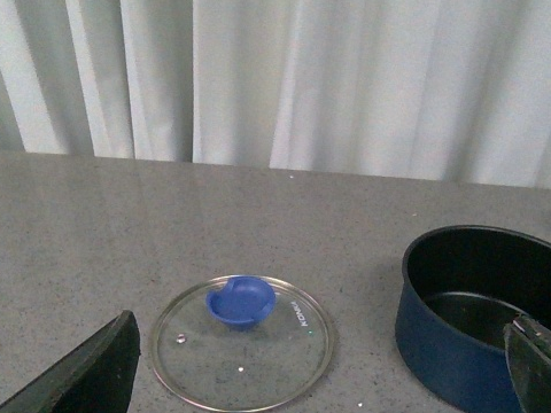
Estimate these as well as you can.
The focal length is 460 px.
Test item: indicate whether the lid is located left or right of the gripper.
Answer: Left
Given the gripper's current pointing direction, how far ahead of the fingertips is the lid?
Answer: 23.6 cm
gripper to the pot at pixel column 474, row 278: go left or go right?
Answer: Right
